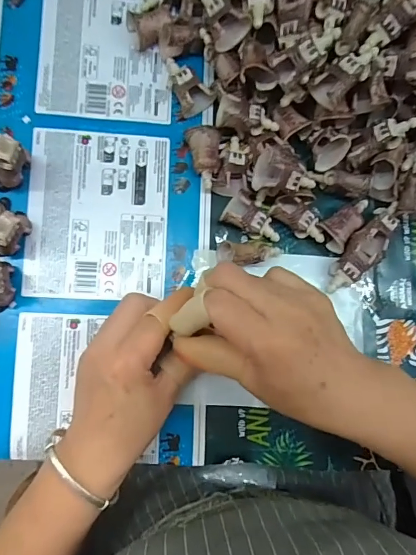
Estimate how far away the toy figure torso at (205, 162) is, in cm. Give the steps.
Opposite edges: (190, 128), (210, 191)
True size ≈ 5.3 cm
Size in the image = √((210 − 190)² + (191 − 128)²) = 66 px
Focal length ≈ 400 px
Distance = focal length × true size ÷ size in the image = 400 × 5.3 ÷ 66 = 32.1 cm
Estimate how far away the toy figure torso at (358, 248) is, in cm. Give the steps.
Opposite edges: (397, 217), (326, 290)
True size ≈ 8.3 cm
Size in the image = √((397 − 326)² + (290 − 217)²) = 102 px
Distance = focal length × true size ÷ size in the image = 400 × 8.3 ÷ 102 = 32.5 cm
